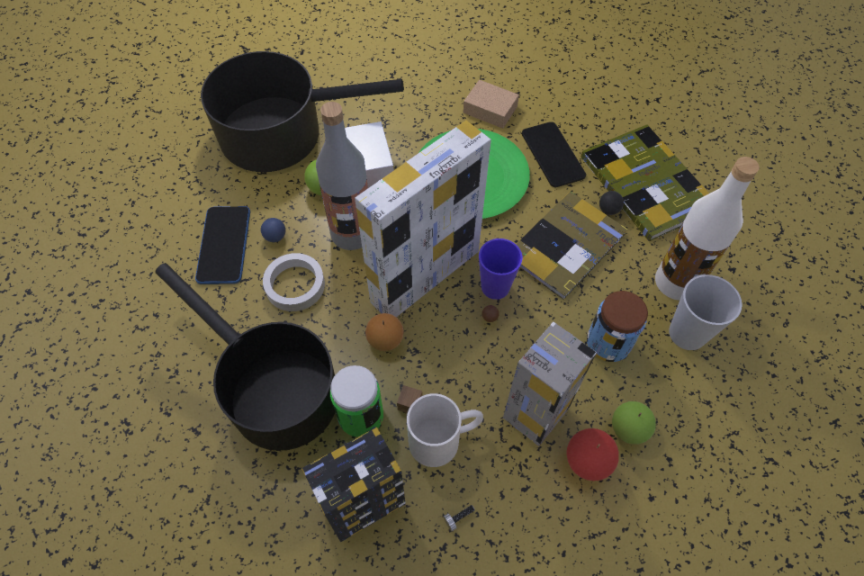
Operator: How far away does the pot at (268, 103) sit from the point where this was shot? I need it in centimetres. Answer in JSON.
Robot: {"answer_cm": 138.4}
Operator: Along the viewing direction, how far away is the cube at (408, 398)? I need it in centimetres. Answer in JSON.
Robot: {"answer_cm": 104.0}
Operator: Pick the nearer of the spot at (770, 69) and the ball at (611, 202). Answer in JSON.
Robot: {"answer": "ball at (611, 202)"}
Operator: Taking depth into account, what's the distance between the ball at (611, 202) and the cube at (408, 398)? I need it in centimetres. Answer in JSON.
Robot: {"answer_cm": 50.6}
